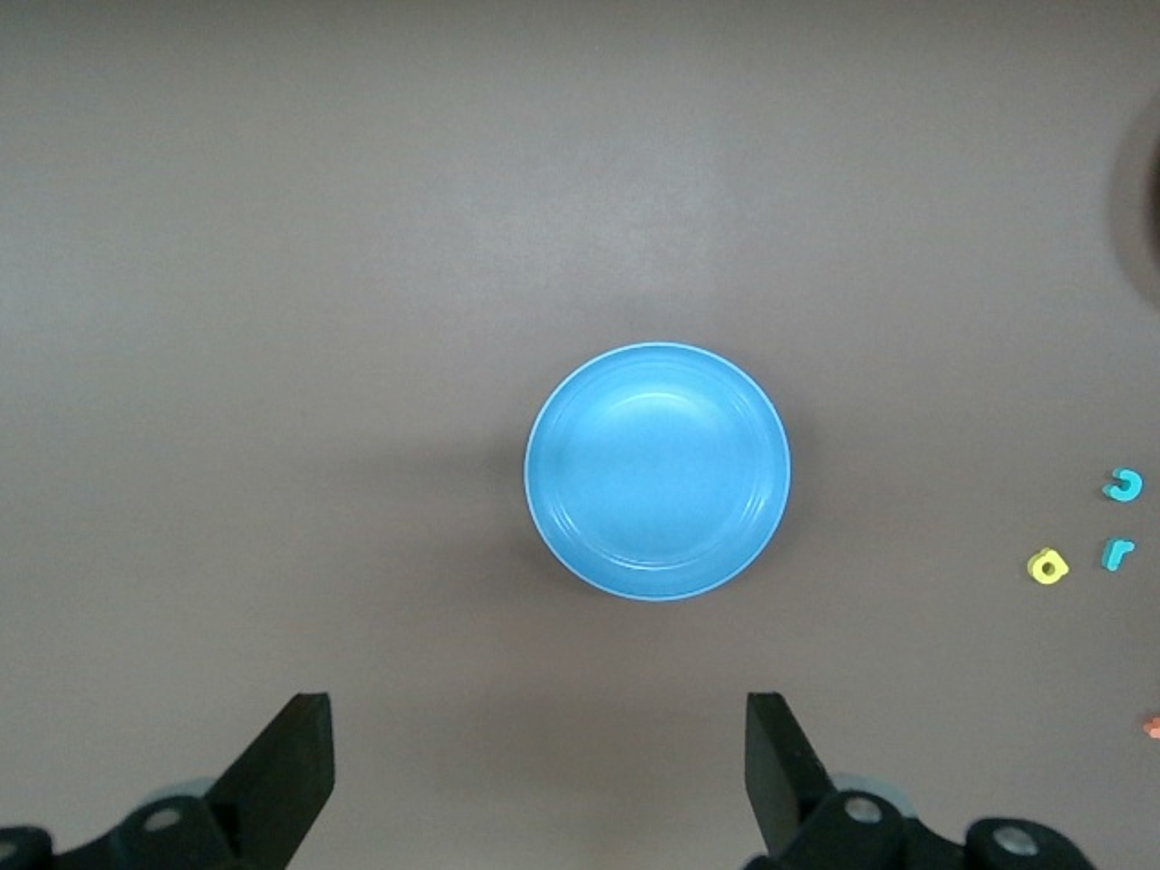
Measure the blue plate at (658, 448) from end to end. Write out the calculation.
True size ≈ 19.7 cm
Opposite edges: (524, 471), (789, 471)
Size in the image = 789 - 524 = 265 px
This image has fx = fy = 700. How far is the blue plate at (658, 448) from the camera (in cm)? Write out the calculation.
Depth = focal length * true size / size in the image = 700 * 19.7 / 265 = 52.0 cm
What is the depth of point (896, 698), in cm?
57.6
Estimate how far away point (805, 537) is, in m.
0.555
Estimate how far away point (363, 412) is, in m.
0.544
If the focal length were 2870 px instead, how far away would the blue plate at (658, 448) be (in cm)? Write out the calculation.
Depth = focal length * true size / size in the image = 2870 * 19.7 / 265 = 213.4 cm
